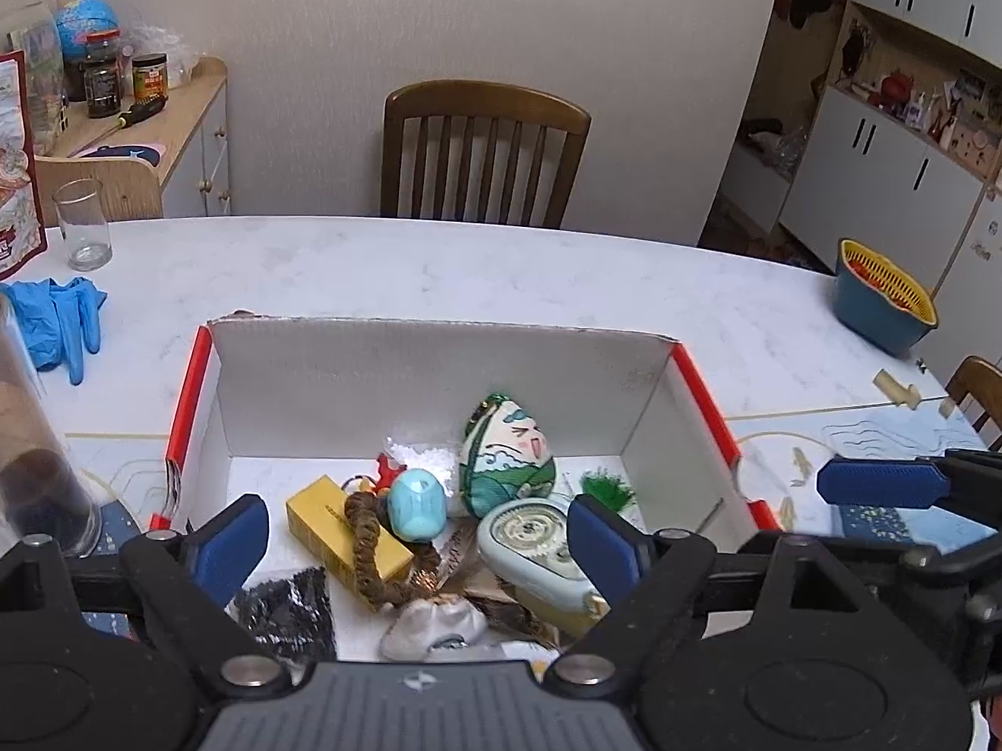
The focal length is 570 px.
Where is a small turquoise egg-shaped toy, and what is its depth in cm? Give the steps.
Position in the image: (418, 496)
Edge pixels: (416, 468), (416, 541)
Apparent size = 541 − 468 = 73 px
Physical size ≈ 3.8 cm
Depth = focal length × physical size / apparent size = 570 × 3.8 / 73 = 29.7 cm
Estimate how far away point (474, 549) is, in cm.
30.2
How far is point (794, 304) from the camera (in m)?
0.612
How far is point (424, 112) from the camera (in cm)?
105.1
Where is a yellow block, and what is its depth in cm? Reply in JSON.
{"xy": [317, 510], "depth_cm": 29.4}
